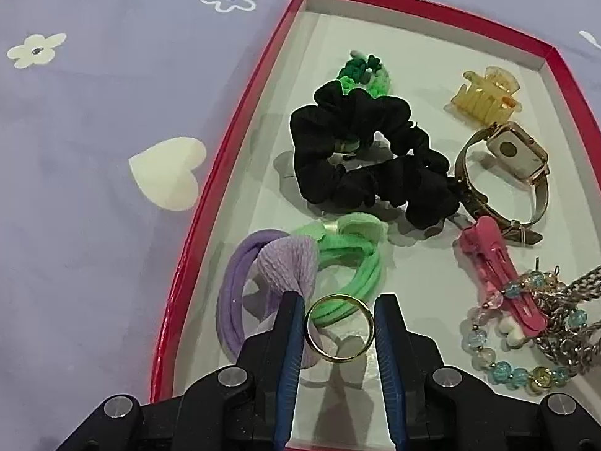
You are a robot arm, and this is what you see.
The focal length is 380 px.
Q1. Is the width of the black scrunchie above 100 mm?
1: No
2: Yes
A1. 1: No

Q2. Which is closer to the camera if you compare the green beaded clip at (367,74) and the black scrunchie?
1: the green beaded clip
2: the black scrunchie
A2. 2: the black scrunchie

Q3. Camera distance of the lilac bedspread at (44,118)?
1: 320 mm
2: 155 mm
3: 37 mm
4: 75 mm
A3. 2: 155 mm

